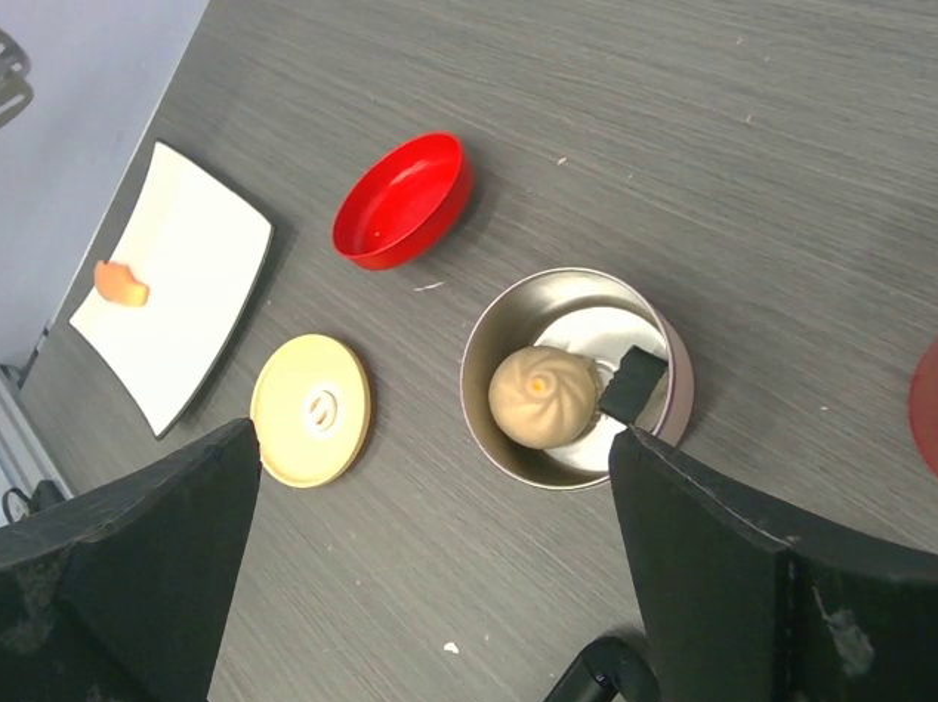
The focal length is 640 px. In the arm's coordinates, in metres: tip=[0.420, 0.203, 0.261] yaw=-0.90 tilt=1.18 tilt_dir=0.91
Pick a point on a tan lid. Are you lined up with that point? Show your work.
Tan lid: at (311, 395)
Spot straight below the gripper: (655, 486)
Error right in the image ~ -0.246 m
Error up in the image ~ 0.076 m
Image right, in the arm's axes = (cos(yaw), sin(yaw)) = (cos(-0.90), sin(-0.90)) = (0.622, -0.783)
Image up, in the arm's axes = (-sin(yaw), cos(yaw)) = (0.783, 0.622)
Move = error right * image right + error up * image up = -0.246 * (0.622, -0.783) + 0.076 * (0.783, 0.622) = (-0.094, 0.240) m
New position = tip + move = (0.420, 0.203) + (-0.094, 0.240) = (0.326, 0.443) m
Length of the move = sqrt((-0.094)**2 + 0.240**2) = 0.258 m
Lined up (within 0.02 m)? 0.258 >= 0.02, so no
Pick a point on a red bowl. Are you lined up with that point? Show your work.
Red bowl: at (407, 200)
Spot straight below the gripper: (655, 486)
Error right in the image ~ -0.160 m
Error up in the image ~ 0.214 m
Image right, in the arm's axes = (cos(yaw), sin(yaw)) = (cos(-0.90), sin(-0.90)) = (0.622, -0.783)
Image up, in the arm's axes = (-sin(yaw), cos(yaw)) = (0.783, 0.622)
Move = error right * image right + error up * image up = -0.160 * (0.622, -0.783) + 0.214 * (0.783, 0.622) = (0.068, 0.258) m
New position = tip + move = (0.420, 0.203) + (0.068, 0.258) = (0.488, 0.461) m
Length of the move = sqrt(0.068**2 + 0.258**2) = 0.267 m
Lined up (within 0.02 m)? 0.267 >= 0.02, so no
